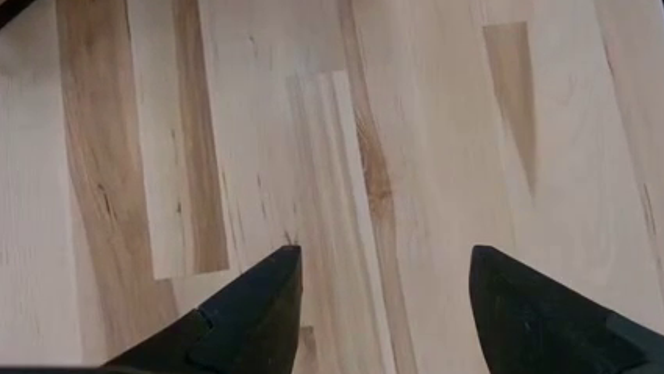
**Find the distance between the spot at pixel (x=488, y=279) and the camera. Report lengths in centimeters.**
The spot at pixel (x=488, y=279) sits about 9.3 centimeters away.

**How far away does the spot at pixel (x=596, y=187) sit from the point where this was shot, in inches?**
Looks like 12.5 inches.

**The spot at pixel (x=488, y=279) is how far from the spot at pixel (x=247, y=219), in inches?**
It comes to 8.9 inches.

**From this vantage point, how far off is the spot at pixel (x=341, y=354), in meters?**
About 0.296 meters from the camera.

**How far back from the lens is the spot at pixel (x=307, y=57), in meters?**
Roughly 0.322 meters from the viewpoint.

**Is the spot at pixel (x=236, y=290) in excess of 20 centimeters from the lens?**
no

